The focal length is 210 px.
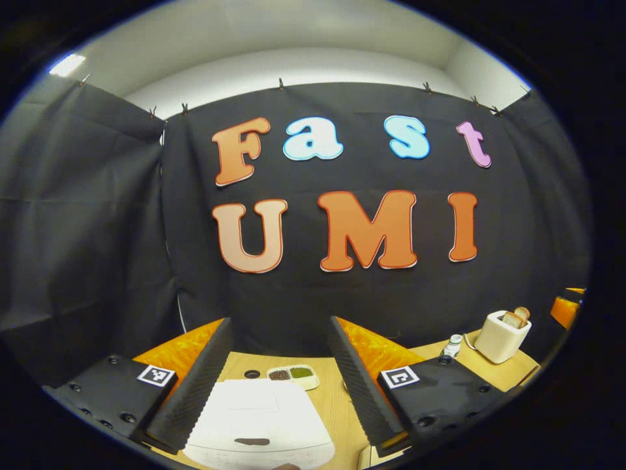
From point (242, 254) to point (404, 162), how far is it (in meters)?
0.765

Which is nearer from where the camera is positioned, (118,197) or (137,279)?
(118,197)

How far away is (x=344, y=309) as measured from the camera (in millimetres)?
742

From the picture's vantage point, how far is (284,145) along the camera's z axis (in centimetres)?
76.9

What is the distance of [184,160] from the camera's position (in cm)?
82.3

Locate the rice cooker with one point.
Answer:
[258, 424]

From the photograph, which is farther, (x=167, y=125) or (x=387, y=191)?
(x=167, y=125)

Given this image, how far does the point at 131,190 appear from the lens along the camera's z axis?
0.610m

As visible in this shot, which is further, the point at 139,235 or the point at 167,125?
the point at 167,125

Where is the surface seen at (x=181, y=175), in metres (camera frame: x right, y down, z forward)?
(-0.623, -0.337, 0.824)

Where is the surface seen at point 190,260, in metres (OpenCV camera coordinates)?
(-0.564, 0.137, 0.842)

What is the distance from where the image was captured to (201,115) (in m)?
0.807

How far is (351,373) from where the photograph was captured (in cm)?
9.0

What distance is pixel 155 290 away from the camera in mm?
691

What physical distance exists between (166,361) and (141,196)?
94.2 centimetres

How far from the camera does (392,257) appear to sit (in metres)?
0.713

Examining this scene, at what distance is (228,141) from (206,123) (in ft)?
0.722

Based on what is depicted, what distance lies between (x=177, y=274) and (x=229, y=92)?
1128 millimetres
